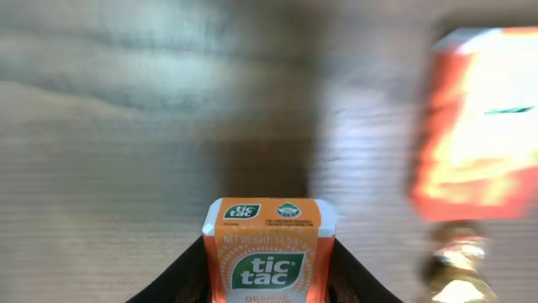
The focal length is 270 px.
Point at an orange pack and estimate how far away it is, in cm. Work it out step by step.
Position in the image: (267, 235)
Edges: (206, 250), (331, 250)
Size in pixels = 331 - 206 = 125 px
Actual size ~ 3.5 cm
Distance from the camera = focal length * actual size / size in pixels = 270 * 3.5 / 125 = 7.6 cm
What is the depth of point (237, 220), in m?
0.07
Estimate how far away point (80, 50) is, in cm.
8.8
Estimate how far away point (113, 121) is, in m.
0.10
